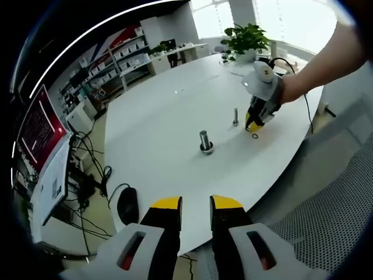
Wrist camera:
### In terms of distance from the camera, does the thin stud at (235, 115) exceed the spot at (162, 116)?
No.

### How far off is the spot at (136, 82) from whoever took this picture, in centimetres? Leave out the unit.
394

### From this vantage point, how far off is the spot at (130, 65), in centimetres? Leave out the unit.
376

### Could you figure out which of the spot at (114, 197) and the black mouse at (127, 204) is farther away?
spot at (114, 197)

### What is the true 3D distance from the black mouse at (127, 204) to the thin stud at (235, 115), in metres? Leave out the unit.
0.39

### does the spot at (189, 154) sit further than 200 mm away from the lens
Yes.

